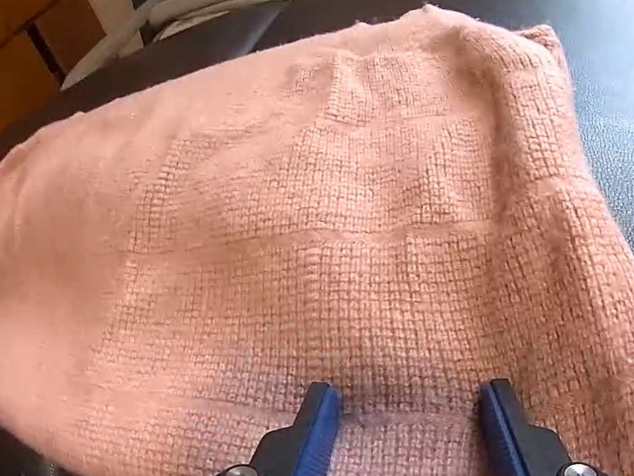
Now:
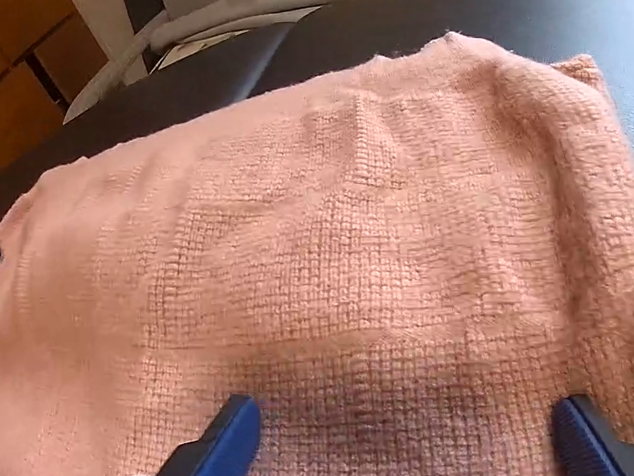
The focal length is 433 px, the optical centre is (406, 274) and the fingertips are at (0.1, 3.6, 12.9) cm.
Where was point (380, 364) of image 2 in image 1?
[330, 258]
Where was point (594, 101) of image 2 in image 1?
[538, 54]
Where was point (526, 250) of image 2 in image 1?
[466, 173]
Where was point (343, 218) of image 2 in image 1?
[312, 144]
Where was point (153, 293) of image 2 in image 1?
[142, 204]
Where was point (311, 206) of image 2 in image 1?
[286, 135]
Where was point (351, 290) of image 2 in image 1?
[312, 198]
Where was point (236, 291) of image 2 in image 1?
[214, 199]
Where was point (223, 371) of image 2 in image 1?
[196, 269]
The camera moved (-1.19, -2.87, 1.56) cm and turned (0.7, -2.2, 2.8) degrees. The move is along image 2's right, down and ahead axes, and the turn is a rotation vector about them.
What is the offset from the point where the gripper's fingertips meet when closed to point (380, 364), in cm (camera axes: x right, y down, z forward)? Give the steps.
In image 1: (330, 258)
Lens distortion: small
Without the rotation = (330, 258) rotated by (-0.7, 2.2, -2.8) degrees = (346, 267)
Parallax in y = 267 − 364 = -97 px
Pixels from centre = 267 − 274 = -7 px
Depth = (focal length × move down − pixels from centre × move ahead) ÷ parallax = (433 × (-2.87) − (-7) × 1.56) ÷ (-97) = (-1242.71 − (-10.92)) ÷ (-97) = -1231.79 ÷ (-97) = 12.7 cm
Right of the camera = (x − centre x) × depth ÷ focal length = (380 − 406) × 12.7 ÷ 433 = -0.8 cm
Down from the camera = (y − centre y) × depth ÷ focal length = (364 − 274) × 12.7 ÷ 433 = 2.6 cm
Offset = (right, down, depth) − fingertips = (-0.8, 2.6, 12.7) − (0.1, 3.6, 12.9) = (-0.9, -1.0, -0.2) cm
Between the fingers? maybe
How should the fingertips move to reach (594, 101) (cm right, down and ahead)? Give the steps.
In image 1: (538, 54)
Lens distortion: too large to triangulate
Depth by eye ≈ 15.5 cm
Right of the camera ≈ 7.7 cm
Down from the camera ≈ -7.1 cm
Offset = (right, down, depth) − fingertips = (7.7, -7.1, 15.5) − (0.1, 3.6, 12.9) = (7.6, -10.7, 2.6) cm
Between the fingers? no
